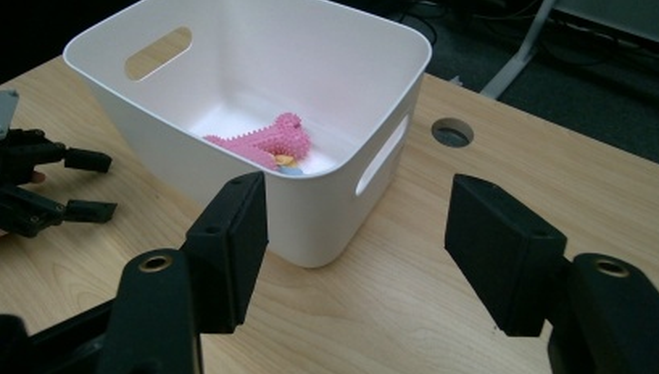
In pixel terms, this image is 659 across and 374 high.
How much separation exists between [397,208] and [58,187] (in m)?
0.363

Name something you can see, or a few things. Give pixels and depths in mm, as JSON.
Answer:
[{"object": "bin", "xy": [253, 115], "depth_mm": 434}, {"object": "toy", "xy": [265, 139], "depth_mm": 366}]

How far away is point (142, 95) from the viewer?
1.154 ft

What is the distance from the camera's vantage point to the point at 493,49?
163.5 centimetres

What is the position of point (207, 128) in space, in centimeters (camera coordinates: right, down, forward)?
(-14.8, -7.1, 42.0)

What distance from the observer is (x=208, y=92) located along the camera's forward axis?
0.425 m

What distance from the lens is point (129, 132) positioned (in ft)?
0.962

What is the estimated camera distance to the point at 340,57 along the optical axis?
1.113ft

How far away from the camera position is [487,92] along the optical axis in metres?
1.398

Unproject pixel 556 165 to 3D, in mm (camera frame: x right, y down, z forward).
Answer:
(251, -24, 386)

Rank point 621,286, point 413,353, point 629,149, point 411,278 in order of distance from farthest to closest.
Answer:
point 629,149, point 411,278, point 413,353, point 621,286

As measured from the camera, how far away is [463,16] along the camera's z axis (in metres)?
1.587

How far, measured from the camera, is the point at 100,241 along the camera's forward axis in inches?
13.27

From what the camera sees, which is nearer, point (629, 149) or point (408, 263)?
point (408, 263)

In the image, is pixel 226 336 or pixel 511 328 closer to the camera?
pixel 511 328

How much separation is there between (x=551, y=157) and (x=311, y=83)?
28.2 cm

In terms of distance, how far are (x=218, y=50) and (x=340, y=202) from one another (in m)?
0.277

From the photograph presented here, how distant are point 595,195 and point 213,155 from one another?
377mm
